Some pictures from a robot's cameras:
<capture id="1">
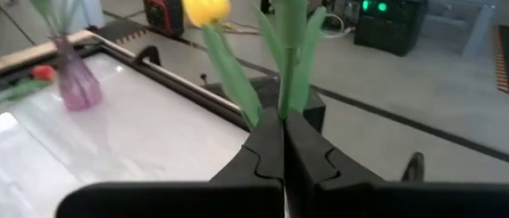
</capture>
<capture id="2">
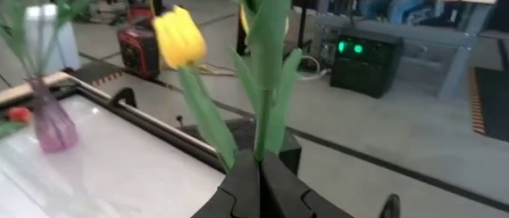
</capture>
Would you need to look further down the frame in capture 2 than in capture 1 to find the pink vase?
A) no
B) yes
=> B
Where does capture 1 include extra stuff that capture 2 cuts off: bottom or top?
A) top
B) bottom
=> B
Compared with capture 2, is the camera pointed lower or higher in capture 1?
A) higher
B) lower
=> B
